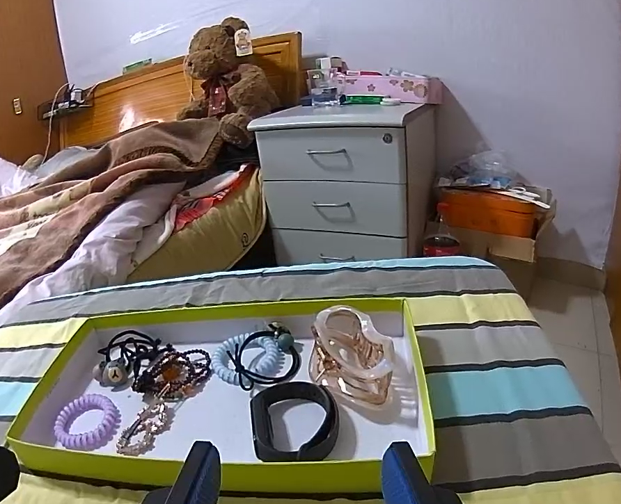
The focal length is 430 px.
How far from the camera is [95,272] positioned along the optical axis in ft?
2.33

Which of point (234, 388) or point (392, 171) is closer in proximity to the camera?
point (234, 388)

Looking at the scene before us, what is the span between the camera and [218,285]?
441 millimetres

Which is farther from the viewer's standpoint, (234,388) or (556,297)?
(556,297)

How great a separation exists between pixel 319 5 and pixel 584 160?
100.9 cm

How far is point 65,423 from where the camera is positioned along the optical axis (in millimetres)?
264

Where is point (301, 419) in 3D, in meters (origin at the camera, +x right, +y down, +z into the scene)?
(-0.005, 0.107, 0.260)

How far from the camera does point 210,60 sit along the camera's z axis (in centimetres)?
120.2

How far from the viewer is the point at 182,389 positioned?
290 millimetres

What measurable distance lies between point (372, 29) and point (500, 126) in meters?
0.52

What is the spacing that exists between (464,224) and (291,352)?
99.4 cm

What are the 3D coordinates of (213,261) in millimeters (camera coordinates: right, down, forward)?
(-238, 20, 1040)

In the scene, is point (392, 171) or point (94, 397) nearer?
point (94, 397)

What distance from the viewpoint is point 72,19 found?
5.959ft

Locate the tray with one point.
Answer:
(225, 476)

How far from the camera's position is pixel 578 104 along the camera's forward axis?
3.614 feet

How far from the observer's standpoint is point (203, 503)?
0.09 meters

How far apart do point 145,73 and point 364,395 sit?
183.7 cm
